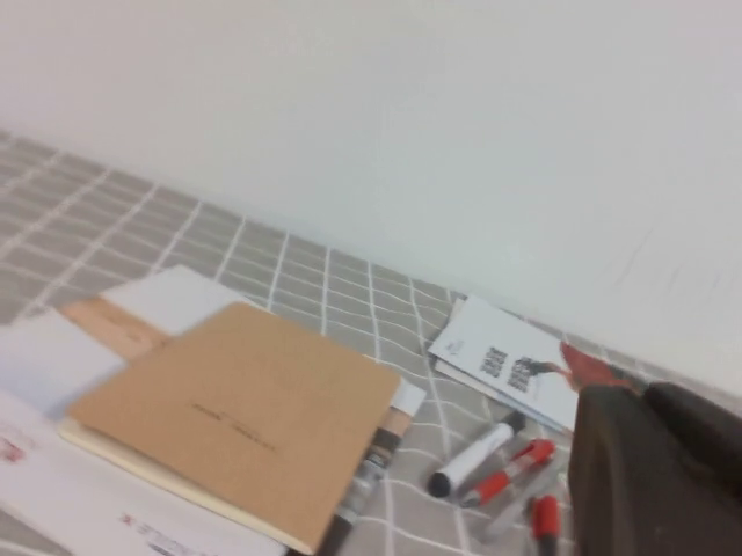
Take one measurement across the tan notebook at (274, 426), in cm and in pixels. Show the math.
Physical span ≈ 14.3 cm
Opposite edges: (135, 361), (357, 466)
Span in pixels = sqrt((357 - 135)^2 + (466 - 361)^2) = 246 px
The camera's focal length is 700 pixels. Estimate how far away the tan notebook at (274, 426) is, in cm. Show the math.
Depth = focal length * physical span / span in pixels = 700 * 14.3 / 246 = 40.7 cm
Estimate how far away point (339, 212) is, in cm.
77.2
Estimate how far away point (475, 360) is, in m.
0.634
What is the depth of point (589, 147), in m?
0.736
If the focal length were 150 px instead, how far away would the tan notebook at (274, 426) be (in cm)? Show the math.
Depth = focal length * physical span / span in pixels = 150 * 14.3 / 246 = 8.7 cm
